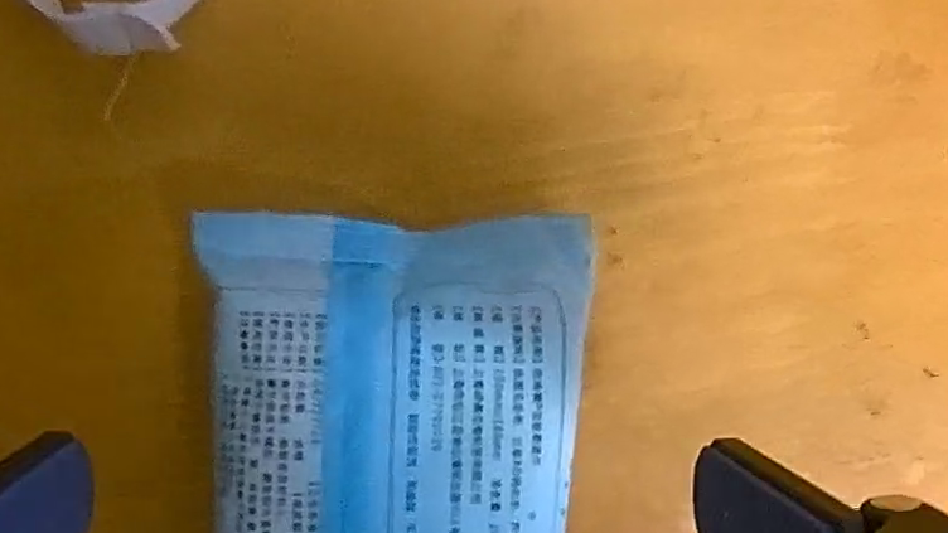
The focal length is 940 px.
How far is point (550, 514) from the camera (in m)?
0.169
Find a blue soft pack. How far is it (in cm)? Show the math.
Pixel: (395, 373)
Edges: (215, 456), (570, 460)
Span in pixels = √((570 − 215)² + (460 − 456)²) = 355 px
Physical span ≈ 6.7 cm
Depth = focal length × physical span ÷ span in pixels = 940 × 6.7 ÷ 355 = 17.7 cm
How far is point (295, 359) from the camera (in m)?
0.169
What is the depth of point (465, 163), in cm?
19.2
